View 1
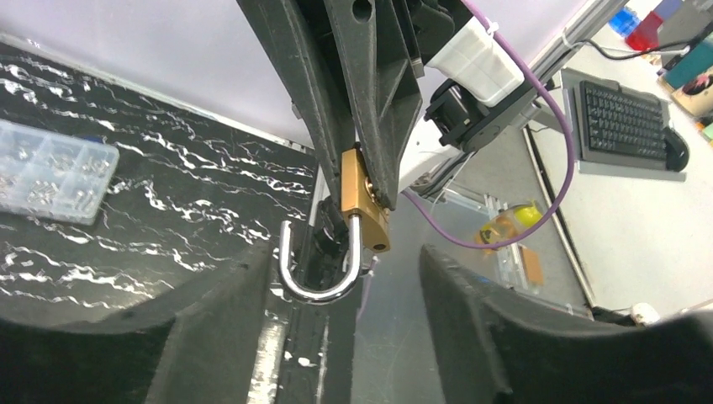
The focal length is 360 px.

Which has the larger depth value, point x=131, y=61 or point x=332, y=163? Point x=131, y=61
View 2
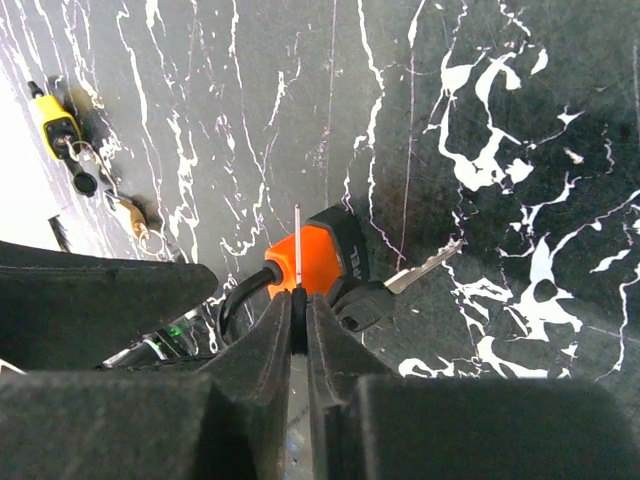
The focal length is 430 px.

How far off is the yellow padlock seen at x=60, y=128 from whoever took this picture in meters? 0.373 m
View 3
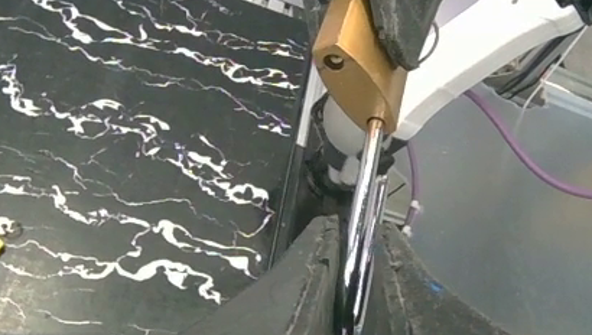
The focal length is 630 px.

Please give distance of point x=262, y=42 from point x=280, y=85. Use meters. 0.066 m
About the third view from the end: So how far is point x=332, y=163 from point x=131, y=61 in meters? 0.801 m
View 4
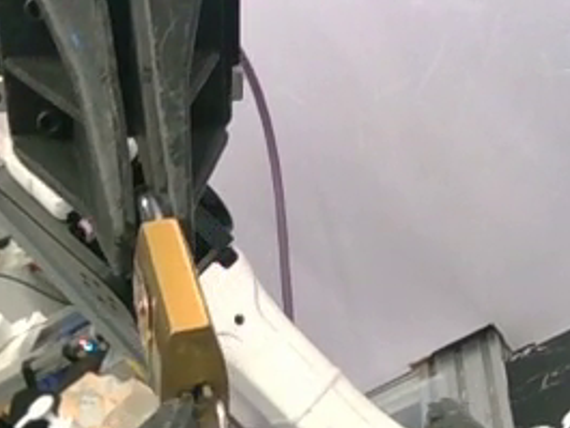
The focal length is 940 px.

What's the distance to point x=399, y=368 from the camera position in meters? 0.962 m
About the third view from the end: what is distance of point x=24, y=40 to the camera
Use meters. 0.390 m
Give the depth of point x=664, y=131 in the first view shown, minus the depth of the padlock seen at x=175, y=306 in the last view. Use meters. 0.619 m
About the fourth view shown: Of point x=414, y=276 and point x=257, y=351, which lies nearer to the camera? Point x=257, y=351
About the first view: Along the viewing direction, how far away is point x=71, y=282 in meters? 0.505 m
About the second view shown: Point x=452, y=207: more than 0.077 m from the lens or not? Yep
